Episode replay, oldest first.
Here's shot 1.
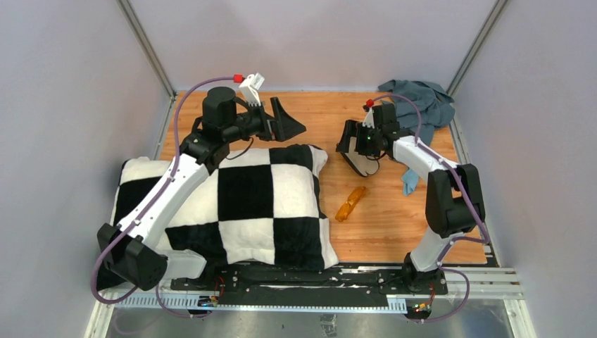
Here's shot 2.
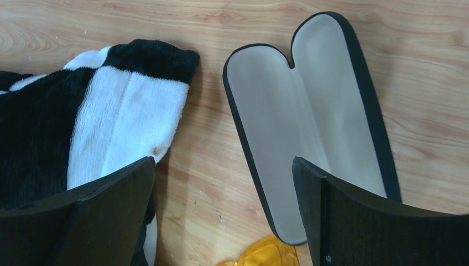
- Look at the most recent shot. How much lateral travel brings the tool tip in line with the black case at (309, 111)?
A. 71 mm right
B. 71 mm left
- A
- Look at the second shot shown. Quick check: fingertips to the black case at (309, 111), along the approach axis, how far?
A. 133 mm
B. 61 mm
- B
